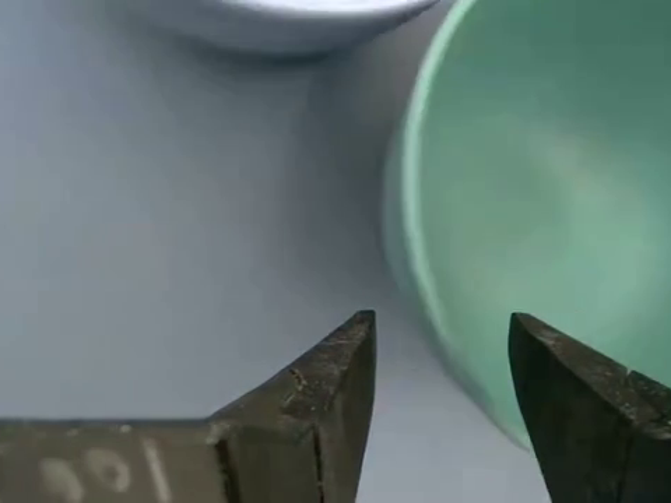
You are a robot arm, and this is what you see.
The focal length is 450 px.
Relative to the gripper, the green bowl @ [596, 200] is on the right.
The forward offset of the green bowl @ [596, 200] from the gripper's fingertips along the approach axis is 0.102 meters.
